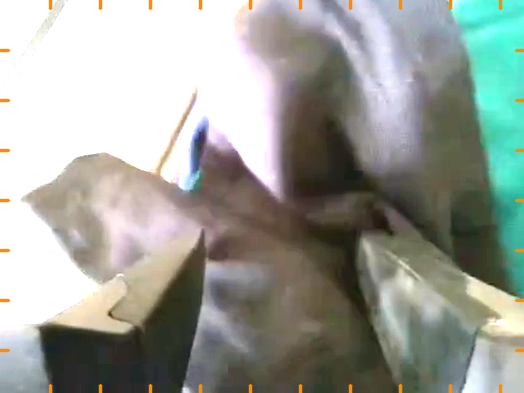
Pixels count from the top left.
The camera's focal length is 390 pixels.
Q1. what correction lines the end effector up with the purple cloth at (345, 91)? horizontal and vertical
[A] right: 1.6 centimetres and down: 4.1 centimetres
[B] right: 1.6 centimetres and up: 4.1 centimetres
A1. B

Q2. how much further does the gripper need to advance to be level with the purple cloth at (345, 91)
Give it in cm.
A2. 1.1 centimetres.

